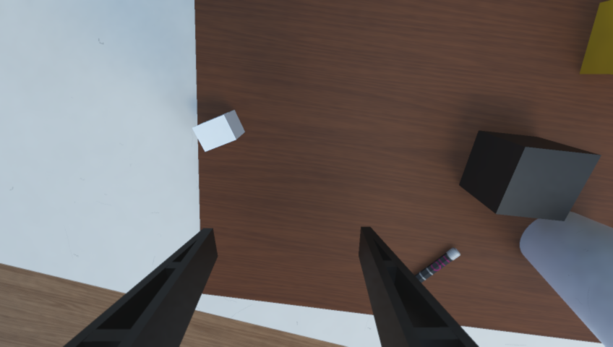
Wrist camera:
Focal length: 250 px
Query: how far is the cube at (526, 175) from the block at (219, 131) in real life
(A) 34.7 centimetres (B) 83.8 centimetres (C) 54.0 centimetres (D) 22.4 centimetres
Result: D
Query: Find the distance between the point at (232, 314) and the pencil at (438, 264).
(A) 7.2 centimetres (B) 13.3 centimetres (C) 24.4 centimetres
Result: C
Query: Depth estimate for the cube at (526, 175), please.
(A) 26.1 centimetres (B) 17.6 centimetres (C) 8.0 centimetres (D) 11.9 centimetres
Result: B
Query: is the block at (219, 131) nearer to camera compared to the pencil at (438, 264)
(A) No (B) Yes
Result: B
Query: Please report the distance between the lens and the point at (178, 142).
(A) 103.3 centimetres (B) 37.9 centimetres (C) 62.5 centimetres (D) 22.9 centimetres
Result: D
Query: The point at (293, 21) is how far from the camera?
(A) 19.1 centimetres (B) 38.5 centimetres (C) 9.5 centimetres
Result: A
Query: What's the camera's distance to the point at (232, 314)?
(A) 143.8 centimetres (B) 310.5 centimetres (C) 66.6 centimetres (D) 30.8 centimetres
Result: D
